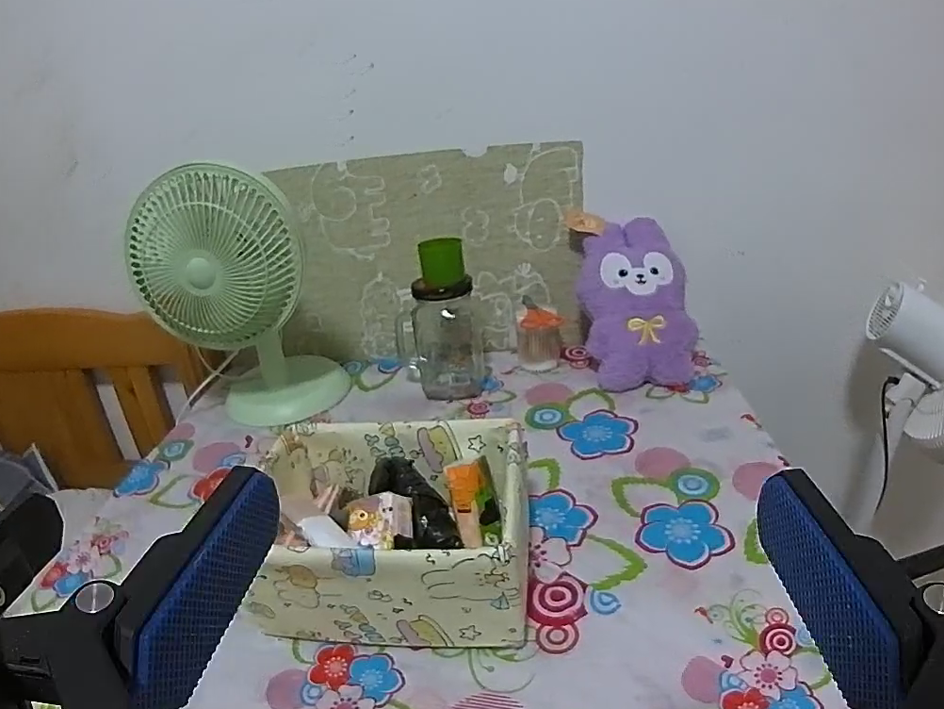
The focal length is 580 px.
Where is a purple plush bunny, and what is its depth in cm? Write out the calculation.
Location: (638, 305)
Opposite edges: (586, 315), (686, 299)
Span in pixels = sqrt((686 - 586)**2 + (315 - 299)**2) = 101 px
Physical span ~ 12.4 cm
Depth = focal length * physical span / span in pixels = 580 * 12.4 / 101 = 71.2 cm
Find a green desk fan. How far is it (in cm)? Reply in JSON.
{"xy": [219, 285], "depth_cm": 54.7}
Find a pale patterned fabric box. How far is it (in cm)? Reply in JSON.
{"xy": [395, 589], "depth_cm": 31.7}
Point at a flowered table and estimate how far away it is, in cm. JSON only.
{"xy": [614, 613], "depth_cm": 36.3}
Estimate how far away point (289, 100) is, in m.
0.702
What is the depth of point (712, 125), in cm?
72.1
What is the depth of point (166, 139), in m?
0.708
